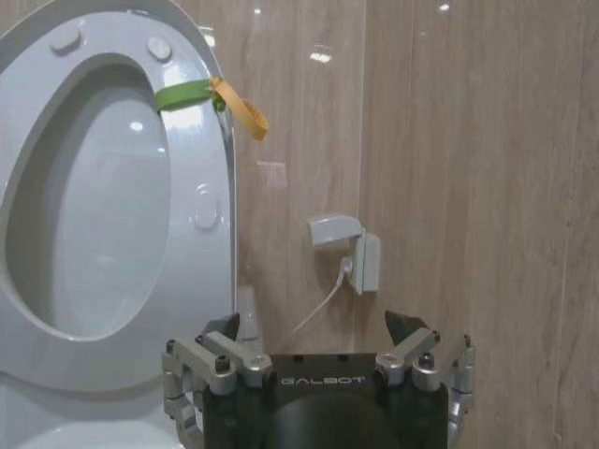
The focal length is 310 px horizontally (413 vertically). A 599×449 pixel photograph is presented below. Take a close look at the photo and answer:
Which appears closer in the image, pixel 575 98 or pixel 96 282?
pixel 575 98

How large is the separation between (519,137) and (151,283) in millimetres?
482

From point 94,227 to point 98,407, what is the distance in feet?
0.618

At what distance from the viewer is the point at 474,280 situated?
368 mm

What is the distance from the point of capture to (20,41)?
0.443 meters

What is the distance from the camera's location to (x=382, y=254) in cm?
64.1

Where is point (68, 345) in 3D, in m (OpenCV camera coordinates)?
(-0.284, 0.105, 0.359)

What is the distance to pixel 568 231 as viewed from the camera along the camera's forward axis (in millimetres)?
257

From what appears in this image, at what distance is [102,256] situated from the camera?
43.7 cm

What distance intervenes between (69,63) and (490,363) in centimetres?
62.8

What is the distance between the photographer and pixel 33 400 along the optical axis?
0.376m

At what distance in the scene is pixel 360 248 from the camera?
65.7 cm

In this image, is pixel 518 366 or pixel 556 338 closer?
pixel 556 338

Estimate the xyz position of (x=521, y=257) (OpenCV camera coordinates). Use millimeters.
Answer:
(219, 21, 301)

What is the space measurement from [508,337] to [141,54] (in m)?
0.550

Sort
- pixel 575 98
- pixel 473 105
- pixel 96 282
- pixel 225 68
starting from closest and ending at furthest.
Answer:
1. pixel 575 98
2. pixel 473 105
3. pixel 96 282
4. pixel 225 68

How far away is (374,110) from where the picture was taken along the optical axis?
0.714 meters

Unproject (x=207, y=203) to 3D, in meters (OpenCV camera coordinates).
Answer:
(-0.127, -0.026, 0.395)

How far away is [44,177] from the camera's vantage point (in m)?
0.425

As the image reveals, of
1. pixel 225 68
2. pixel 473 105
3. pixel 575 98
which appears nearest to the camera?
pixel 575 98

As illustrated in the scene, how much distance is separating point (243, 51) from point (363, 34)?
315 mm

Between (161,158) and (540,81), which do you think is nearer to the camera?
(540,81)

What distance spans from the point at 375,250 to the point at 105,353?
49.5 centimetres
